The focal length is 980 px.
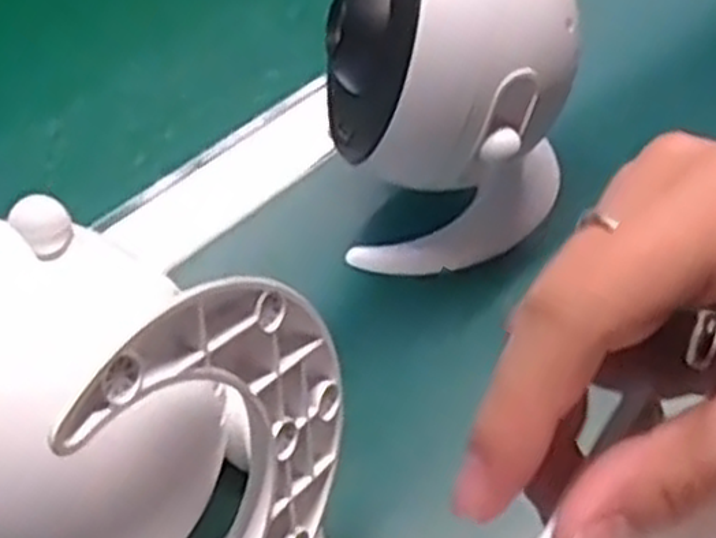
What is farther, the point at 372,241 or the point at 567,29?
the point at 372,241

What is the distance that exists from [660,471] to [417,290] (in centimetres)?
26.0

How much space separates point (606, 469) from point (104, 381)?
0.356ft

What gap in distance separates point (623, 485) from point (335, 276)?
0.264 meters

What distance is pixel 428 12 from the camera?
0.358 metres

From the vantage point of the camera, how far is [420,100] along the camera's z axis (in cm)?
37.1

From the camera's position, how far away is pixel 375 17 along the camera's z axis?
38.3 centimetres

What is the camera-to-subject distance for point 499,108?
37.4 cm

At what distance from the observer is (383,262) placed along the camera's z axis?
430 millimetres

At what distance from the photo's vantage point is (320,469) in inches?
11.82

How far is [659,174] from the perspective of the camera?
7.64 inches

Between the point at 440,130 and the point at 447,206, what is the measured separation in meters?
0.056

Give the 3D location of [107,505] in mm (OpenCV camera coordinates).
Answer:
(-65, 62, 259)

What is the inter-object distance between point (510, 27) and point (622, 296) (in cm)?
21.6

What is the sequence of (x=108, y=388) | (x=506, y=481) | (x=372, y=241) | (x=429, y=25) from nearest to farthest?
(x=506, y=481) → (x=108, y=388) → (x=429, y=25) → (x=372, y=241)

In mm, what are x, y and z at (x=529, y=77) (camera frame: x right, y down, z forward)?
(64, -71, 364)

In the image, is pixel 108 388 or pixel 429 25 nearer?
pixel 108 388

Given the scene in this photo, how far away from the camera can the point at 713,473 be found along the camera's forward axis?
7.07 inches

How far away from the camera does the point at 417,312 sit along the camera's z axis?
435 millimetres

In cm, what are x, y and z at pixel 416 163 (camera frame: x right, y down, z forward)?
(2.3, -4.1, 38.8)

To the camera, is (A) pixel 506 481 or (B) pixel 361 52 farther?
(B) pixel 361 52

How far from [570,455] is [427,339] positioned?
235mm

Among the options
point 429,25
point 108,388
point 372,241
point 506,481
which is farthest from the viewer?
point 372,241
